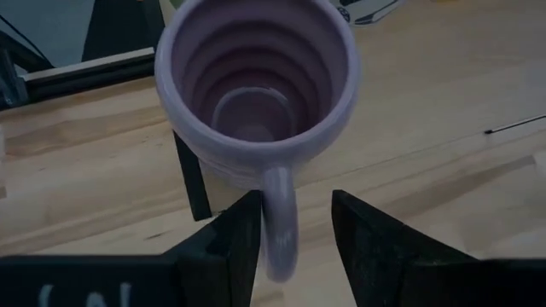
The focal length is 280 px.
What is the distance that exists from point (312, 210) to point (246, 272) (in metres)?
0.281

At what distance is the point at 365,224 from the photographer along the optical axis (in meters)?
0.075

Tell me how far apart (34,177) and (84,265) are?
0.397 m

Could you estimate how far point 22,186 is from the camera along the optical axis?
0.326 metres

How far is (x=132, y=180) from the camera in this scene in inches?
13.32

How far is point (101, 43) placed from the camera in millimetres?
365

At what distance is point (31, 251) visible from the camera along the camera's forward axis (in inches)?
12.36

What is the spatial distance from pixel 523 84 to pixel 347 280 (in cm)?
27.1

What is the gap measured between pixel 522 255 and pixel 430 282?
0.449 metres

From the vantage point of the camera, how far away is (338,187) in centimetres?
35.9

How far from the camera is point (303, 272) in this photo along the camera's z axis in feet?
1.102

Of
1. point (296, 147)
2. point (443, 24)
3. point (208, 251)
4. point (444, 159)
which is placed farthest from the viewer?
point (444, 159)

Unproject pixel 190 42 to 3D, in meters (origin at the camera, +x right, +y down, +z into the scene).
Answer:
(-0.036, -0.049, 0.118)

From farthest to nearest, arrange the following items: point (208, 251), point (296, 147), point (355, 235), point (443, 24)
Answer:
point (443, 24)
point (296, 147)
point (355, 235)
point (208, 251)

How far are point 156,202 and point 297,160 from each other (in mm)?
281

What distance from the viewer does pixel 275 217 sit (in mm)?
104

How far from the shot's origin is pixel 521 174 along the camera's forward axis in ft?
1.266

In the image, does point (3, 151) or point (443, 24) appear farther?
point (3, 151)

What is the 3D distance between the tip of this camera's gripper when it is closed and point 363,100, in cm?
14.6

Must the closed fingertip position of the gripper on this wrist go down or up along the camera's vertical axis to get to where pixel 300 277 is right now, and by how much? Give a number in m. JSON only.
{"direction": "down", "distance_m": 0.128}

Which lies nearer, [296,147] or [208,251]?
[208,251]

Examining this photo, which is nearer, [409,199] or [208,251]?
[208,251]

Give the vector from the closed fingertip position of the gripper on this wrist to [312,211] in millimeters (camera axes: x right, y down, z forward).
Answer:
(38, 50, 241)

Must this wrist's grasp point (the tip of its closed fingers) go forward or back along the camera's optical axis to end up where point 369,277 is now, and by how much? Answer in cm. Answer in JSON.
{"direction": "back", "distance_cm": 3.6}

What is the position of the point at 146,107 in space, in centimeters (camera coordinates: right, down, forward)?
(-16.7, -6.3, 35.7)

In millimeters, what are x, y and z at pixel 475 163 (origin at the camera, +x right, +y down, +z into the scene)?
(281, 10, 383)

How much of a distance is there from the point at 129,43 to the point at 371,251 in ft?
1.347
